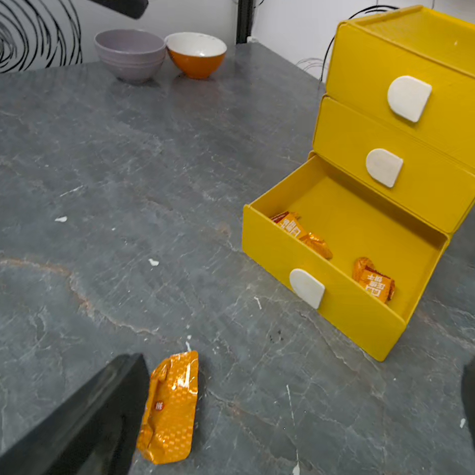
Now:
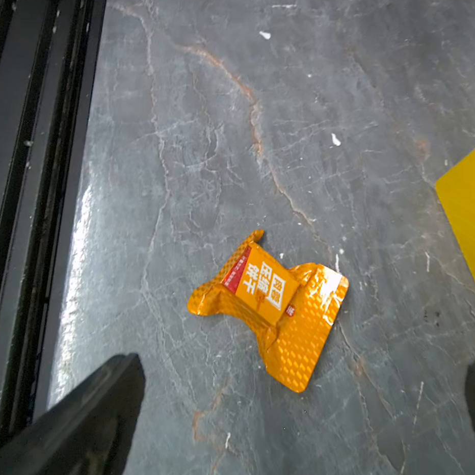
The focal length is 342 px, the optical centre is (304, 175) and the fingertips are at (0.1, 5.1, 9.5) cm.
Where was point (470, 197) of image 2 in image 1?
[261, 243]
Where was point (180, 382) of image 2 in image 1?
out of view
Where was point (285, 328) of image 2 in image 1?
[159, 421]
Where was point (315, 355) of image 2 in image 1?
[191, 422]
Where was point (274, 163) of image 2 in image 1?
[106, 308]
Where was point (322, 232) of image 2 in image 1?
[167, 333]
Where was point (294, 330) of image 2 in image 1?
[168, 417]
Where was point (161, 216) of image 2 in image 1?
[6, 415]
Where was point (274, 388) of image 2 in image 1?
out of view
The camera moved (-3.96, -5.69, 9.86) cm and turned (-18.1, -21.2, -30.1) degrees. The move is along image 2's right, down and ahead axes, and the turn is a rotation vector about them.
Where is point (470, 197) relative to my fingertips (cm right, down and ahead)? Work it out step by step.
In image 1: (261, 243)
Lens distortion: small
Without the rotation = (261, 243) rotated by (18.1, 21.2, 30.1) degrees = (384, 140)
Disparity in x = 384 − 470 = -86 px
Pixels from centre = 384 − 304 = 80 px
Depth = (focal length × move right − pixels from centre × move ahead) / disparity = (342 × (-3.96) − 80 × 9.86) / (-86) = (-1354.32 − 788.8) / (-86) = -2143.12 / (-86) = 24.9 cm
Right of the camera = (x − centre x) × depth / focal length = (470 − 304) × 24.9 / 342 = 12.1 cm
Down from the camera = (y − centre y) × depth / focal length = (197 − 175) × 24.9 / 342 = 1.6 cm
Offset = (right, down, depth) − fingertips = (12.1, 1.6, 24.9) − (0.1, 5.1, 9.5) = (12.0, -3.5, 15.4) cm
Would closing now pinch that exact spot? no
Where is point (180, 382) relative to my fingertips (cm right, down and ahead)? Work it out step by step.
In image 1: out of view, so can't triangulate
Depth ≈ 19.7 cm
Right of the camera ≈ -7.1 cm
Down from the camera ≈ 11.1 cm
Offset = (right, down, depth) − fingertips = (-7.1, 11.1, 19.7) − (0.1, 5.1, 9.5) = (-7.2, 6.0, 10.2) cm
Would closing now pinch that exact spot? no
